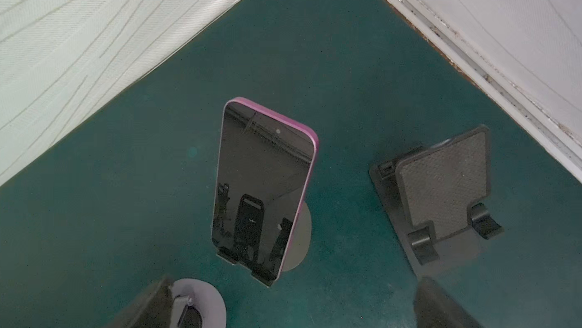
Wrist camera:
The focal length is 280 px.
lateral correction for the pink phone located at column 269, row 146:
left
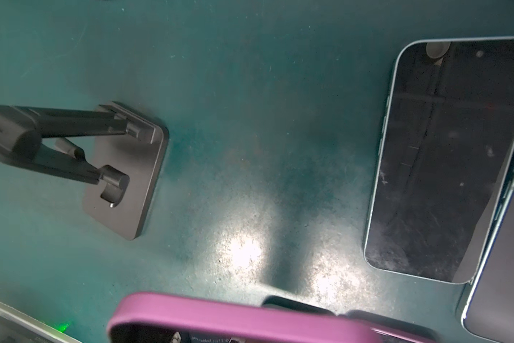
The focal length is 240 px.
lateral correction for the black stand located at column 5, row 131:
left
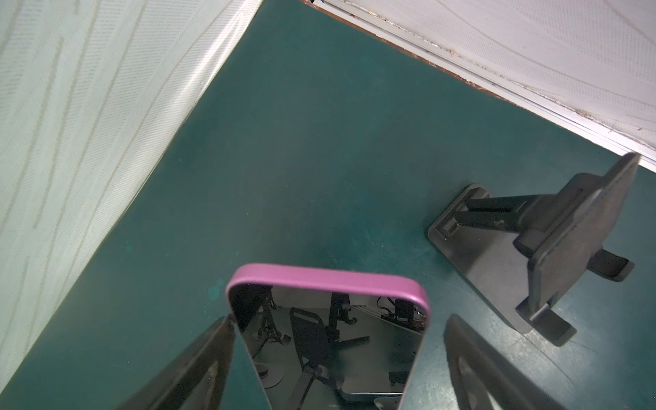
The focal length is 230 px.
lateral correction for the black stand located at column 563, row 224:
right
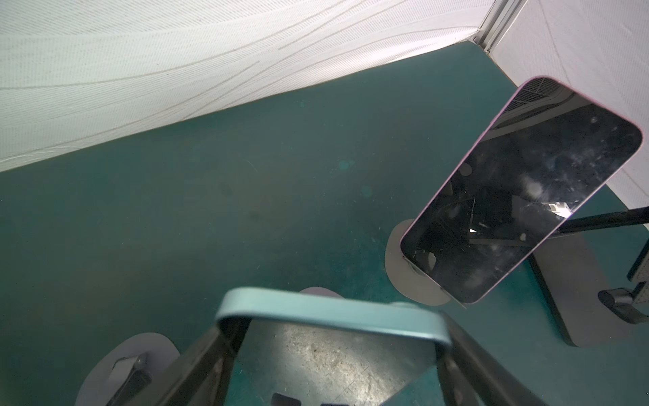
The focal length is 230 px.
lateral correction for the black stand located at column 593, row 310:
right
